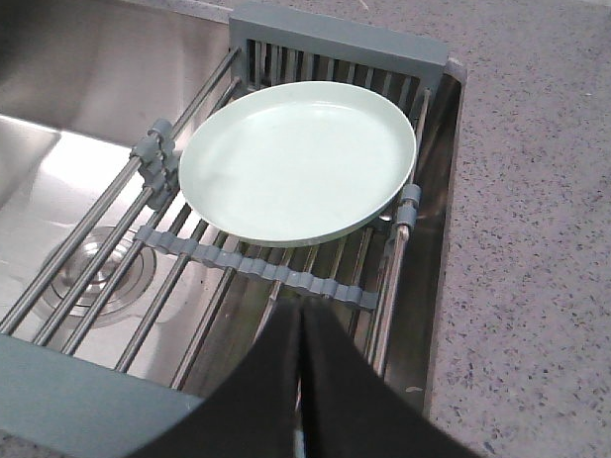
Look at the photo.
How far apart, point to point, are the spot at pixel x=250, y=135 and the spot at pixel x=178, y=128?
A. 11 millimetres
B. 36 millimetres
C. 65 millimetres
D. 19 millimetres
C.
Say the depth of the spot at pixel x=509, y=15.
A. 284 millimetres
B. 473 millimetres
B.
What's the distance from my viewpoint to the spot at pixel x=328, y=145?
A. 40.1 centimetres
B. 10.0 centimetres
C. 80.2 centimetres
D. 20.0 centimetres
A.
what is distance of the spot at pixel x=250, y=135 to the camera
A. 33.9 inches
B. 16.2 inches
B.
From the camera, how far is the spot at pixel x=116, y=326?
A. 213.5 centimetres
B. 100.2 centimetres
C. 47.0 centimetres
C.
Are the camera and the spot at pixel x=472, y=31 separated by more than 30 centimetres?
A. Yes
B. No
A.
